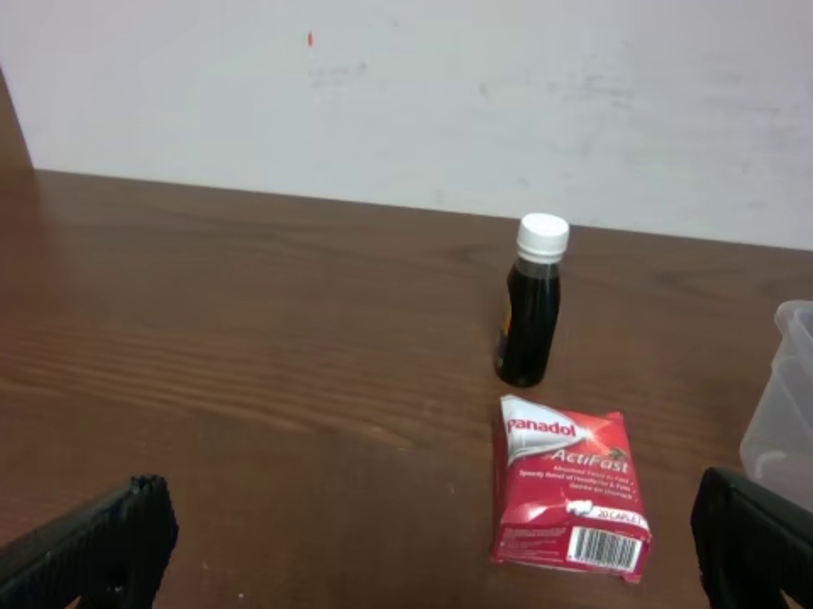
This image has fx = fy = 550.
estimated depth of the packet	25cm
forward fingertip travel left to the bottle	23cm
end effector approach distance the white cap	23cm
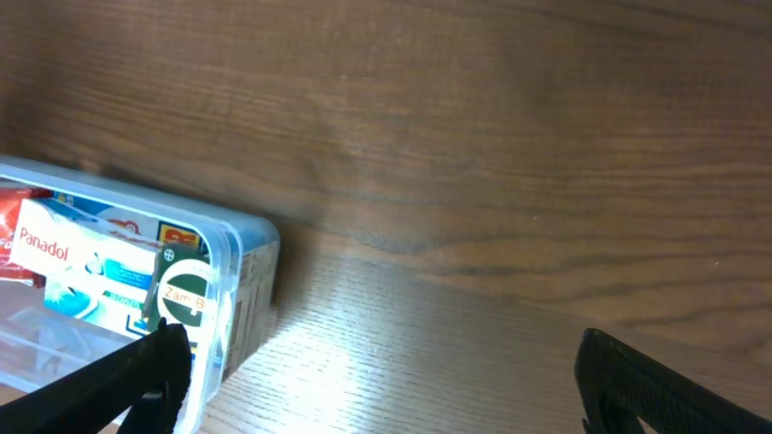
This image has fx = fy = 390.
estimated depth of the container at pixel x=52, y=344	32cm
